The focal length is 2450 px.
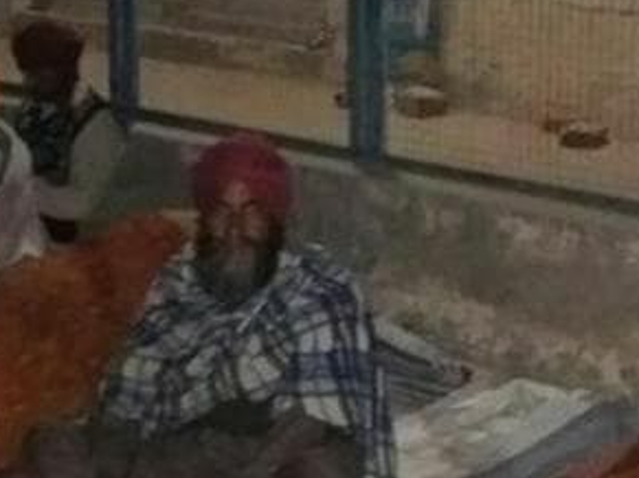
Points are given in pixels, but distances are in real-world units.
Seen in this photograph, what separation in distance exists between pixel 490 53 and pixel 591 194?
869 millimetres

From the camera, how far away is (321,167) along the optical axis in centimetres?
731

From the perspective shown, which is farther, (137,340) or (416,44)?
(416,44)

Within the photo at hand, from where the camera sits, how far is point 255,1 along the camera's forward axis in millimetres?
8291

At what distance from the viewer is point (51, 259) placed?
6754mm

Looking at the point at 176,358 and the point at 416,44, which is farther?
the point at 416,44

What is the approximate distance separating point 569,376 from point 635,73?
32.2 inches

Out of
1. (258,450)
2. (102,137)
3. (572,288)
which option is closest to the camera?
(258,450)

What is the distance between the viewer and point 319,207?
287 inches

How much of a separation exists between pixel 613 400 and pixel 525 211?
2.00ft

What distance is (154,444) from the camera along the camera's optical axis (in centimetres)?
551

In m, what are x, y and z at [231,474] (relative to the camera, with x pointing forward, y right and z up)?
(5.34, -0.19, -0.51)

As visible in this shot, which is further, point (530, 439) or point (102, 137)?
point (102, 137)

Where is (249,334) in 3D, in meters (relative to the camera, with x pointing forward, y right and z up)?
(5.44, -0.16, -0.21)

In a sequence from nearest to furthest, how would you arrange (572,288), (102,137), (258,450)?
(258,450)
(572,288)
(102,137)

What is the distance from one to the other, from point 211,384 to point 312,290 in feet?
1.13

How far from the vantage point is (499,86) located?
23.2 feet

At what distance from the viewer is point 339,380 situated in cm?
532

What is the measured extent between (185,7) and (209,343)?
9.59ft

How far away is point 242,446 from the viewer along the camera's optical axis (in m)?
5.42

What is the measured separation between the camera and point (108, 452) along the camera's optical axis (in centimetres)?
552

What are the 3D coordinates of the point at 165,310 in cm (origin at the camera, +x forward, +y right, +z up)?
(567, -36, -17)

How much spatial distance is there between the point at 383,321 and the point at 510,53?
0.89 metres
